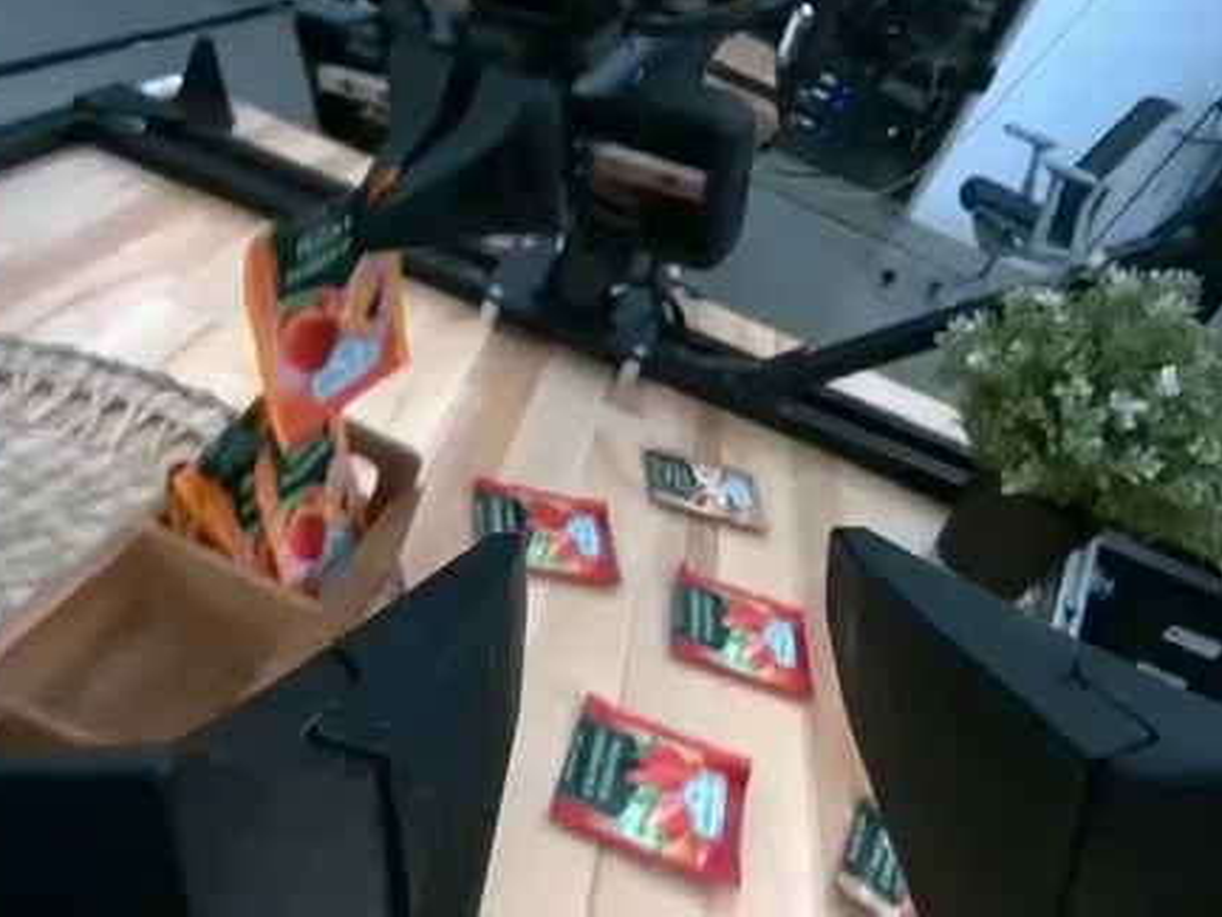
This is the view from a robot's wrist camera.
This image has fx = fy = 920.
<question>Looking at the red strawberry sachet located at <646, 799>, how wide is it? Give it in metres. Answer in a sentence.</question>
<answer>The estimated width of the red strawberry sachet located at <646, 799> is 0.074 meters.</answer>
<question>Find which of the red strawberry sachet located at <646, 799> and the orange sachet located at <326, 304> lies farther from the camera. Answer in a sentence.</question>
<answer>Comparing how far the red strawberry sachet located at <646, 799> and the orange sachet located at <326, 304> are from the camera, the farther is the red strawberry sachet.</answer>
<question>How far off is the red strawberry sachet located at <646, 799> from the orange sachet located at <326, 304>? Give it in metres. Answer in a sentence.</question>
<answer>Going straight from the orange sachet located at <326, 304> to the red strawberry sachet located at <646, 799> covers 0.224 meters.</answer>
